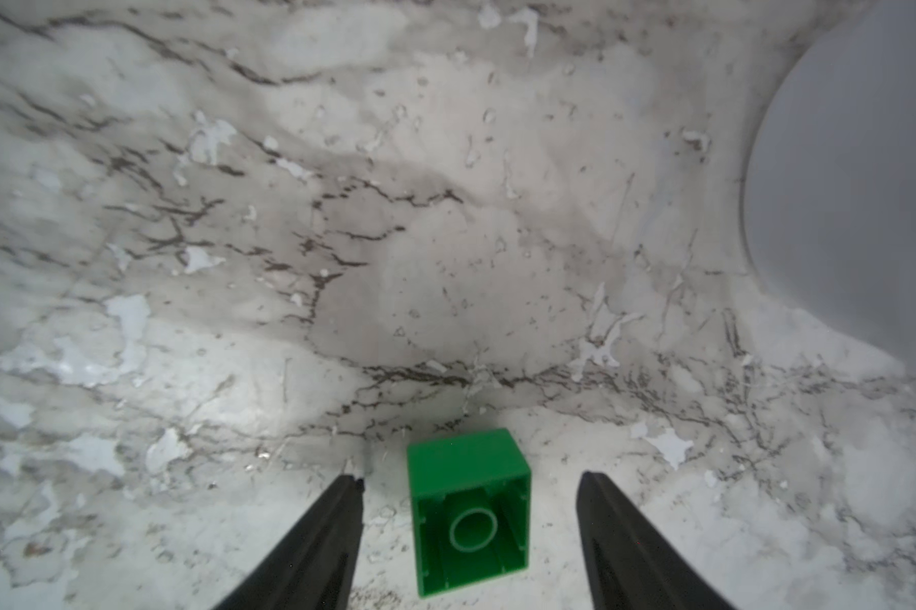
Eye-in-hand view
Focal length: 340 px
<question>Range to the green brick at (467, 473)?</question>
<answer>3.6 in</answer>
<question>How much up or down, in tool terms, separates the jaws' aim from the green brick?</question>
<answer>0.4 in up</answer>
